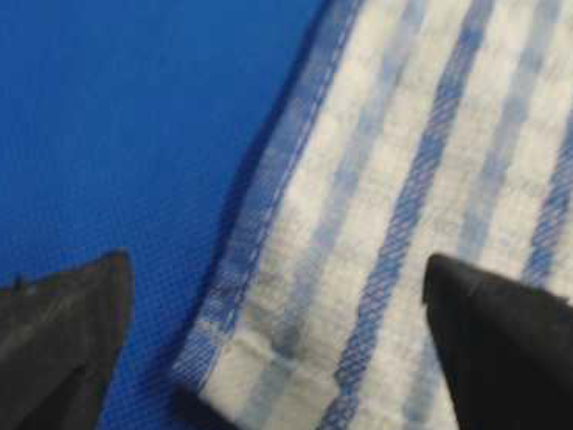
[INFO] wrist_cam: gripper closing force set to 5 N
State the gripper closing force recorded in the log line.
5 N
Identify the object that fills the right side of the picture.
It is a white cloth with blue stripes.
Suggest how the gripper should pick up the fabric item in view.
Pinch it gently near an edge
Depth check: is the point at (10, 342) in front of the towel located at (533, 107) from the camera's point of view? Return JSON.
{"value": true}
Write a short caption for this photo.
Striped cloth on a blue surface
